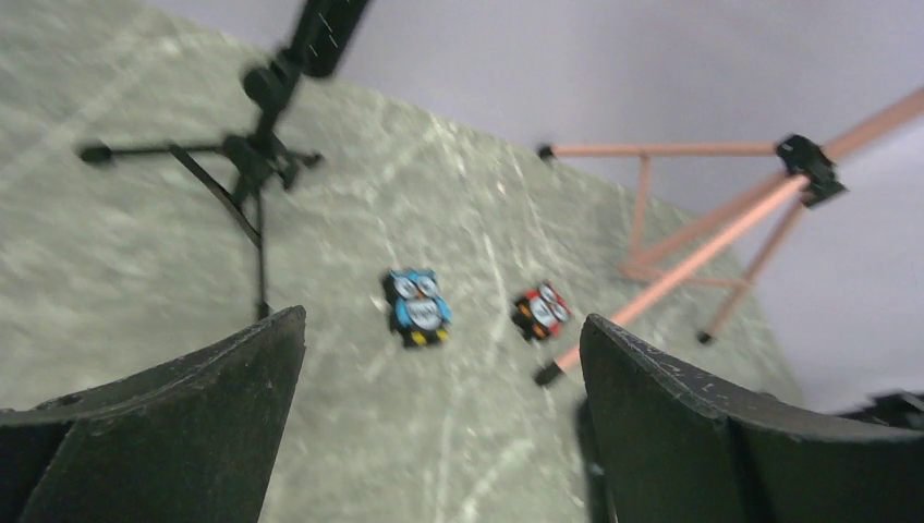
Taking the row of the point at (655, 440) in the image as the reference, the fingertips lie above it.
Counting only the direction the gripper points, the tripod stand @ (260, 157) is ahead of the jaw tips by 16.9 cm.
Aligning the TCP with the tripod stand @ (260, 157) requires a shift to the left.
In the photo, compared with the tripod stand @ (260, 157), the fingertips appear lower.
